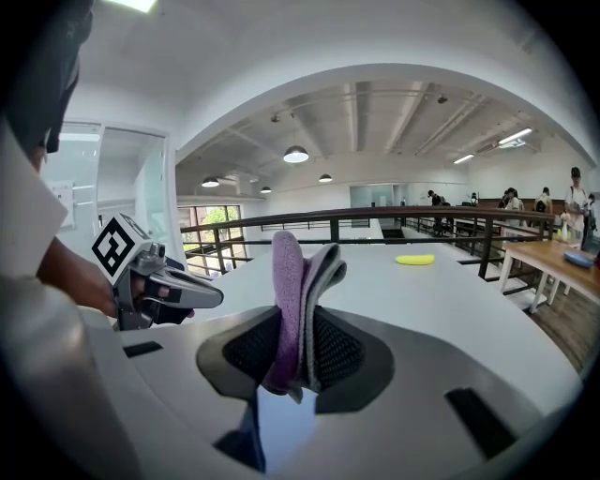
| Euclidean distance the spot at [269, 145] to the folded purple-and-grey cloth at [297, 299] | 5.64 metres |
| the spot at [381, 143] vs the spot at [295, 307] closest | the spot at [295, 307] |
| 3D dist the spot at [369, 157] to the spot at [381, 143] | 0.85 metres |
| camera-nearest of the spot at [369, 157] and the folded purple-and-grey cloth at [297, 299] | the folded purple-and-grey cloth at [297, 299] |
